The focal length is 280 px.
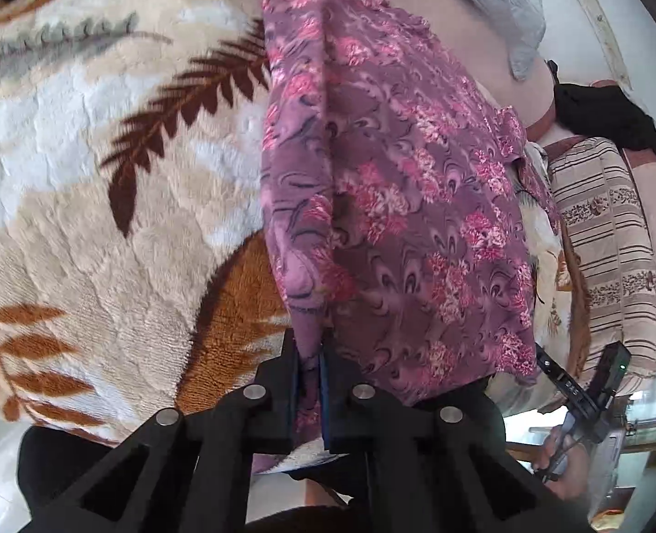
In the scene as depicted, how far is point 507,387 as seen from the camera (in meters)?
0.285

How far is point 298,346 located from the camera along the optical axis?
10.8cm

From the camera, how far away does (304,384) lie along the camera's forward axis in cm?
10.4

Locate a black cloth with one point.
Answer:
(607,114)

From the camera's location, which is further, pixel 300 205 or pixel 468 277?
pixel 468 277

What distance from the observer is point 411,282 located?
171 millimetres

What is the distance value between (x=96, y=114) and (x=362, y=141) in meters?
0.164

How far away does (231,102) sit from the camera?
13.6cm

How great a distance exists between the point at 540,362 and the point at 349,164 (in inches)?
16.08

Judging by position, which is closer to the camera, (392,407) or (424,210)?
(392,407)

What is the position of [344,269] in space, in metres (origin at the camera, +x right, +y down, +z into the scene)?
(0.008, 0.001, 0.147)

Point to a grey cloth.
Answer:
(505, 12)

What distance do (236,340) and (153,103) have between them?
0.127m

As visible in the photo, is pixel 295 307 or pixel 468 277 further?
pixel 468 277

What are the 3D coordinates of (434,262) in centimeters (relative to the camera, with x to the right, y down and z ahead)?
(7.4, -0.2, 18.6)

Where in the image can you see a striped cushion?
(607, 238)

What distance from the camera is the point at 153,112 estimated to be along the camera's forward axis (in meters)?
0.107

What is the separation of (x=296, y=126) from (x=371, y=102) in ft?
0.348

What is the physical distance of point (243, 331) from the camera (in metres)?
0.123

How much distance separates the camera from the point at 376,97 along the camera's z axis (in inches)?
8.01
